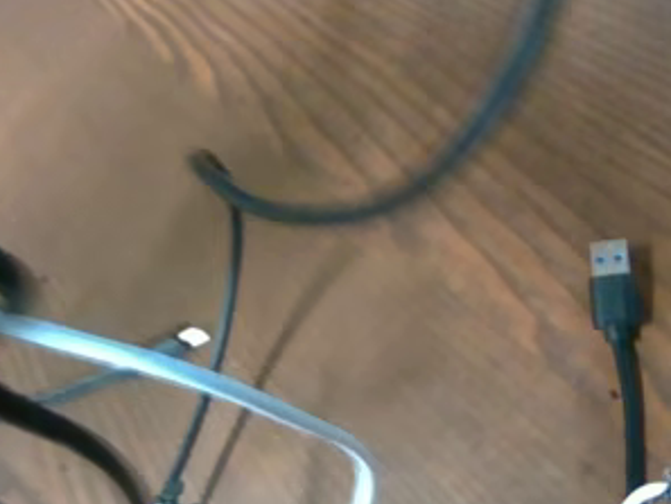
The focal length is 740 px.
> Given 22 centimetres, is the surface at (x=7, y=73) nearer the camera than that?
No
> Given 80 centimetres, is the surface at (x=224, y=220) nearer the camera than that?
Yes
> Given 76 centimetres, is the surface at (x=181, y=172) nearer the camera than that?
Yes
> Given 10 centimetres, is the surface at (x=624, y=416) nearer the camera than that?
No
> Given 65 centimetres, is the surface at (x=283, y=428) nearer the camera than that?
Yes
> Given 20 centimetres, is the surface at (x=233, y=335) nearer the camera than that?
No
